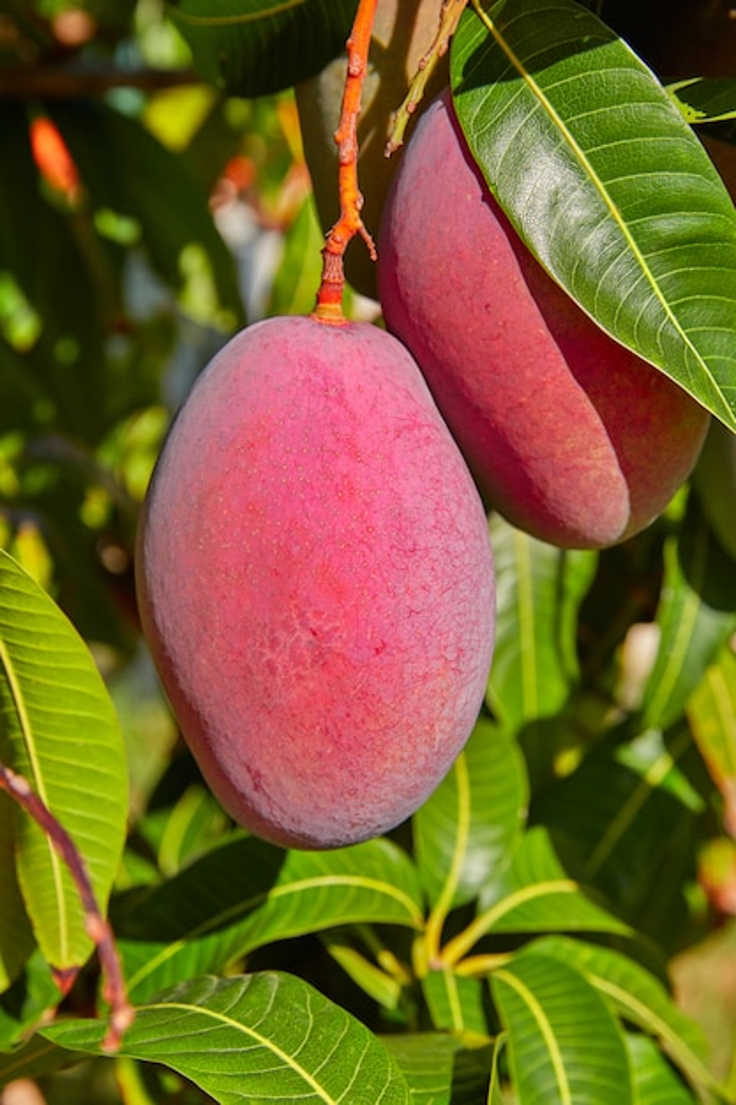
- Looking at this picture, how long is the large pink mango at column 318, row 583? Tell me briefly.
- It's about 0.124 metres long.
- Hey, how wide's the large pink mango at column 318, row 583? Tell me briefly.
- Probably around 0.081 metres.
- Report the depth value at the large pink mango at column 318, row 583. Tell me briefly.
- Somewhere near 0.465 metres.
